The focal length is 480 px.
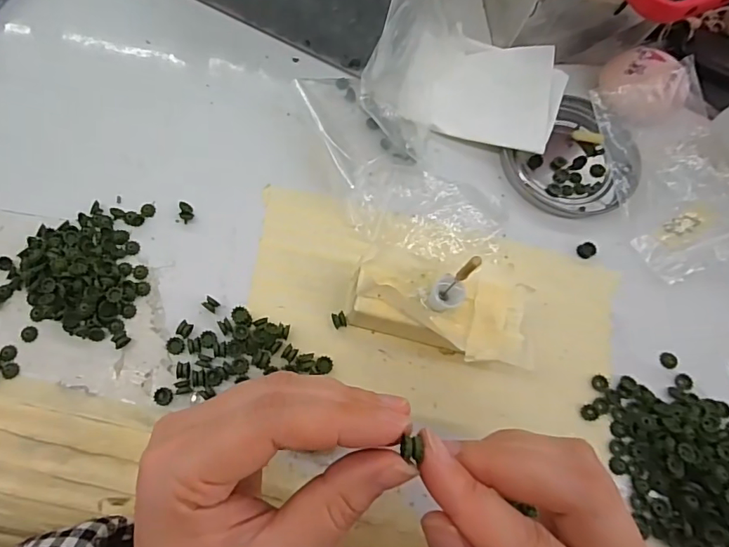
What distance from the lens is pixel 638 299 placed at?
0.292 metres

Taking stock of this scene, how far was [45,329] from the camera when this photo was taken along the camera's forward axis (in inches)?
9.27

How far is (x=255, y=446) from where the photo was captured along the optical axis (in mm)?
150

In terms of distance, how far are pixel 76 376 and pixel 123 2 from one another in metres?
0.249

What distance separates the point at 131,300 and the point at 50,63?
168 millimetres

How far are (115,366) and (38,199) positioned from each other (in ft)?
0.359

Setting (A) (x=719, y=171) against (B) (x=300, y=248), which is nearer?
(B) (x=300, y=248)

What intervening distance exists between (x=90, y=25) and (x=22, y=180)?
0.386 ft

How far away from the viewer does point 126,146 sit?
0.271 meters

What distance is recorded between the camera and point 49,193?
254 mm

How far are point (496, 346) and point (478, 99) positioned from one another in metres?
0.156

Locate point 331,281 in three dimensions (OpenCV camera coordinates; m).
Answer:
(-0.020, 0.004, 0.266)

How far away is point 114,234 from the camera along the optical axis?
252 mm

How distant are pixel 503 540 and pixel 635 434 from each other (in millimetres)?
144

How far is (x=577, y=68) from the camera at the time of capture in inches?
13.10

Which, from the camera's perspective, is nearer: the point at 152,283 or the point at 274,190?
the point at 152,283

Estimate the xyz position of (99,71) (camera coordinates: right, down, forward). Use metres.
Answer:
(-0.169, -0.129, 0.280)

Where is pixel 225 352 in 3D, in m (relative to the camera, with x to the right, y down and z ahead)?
(-0.073, 0.040, 0.243)

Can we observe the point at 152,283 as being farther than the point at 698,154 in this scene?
No

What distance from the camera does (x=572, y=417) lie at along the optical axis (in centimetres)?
26.9

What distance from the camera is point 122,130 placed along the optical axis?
0.273 metres
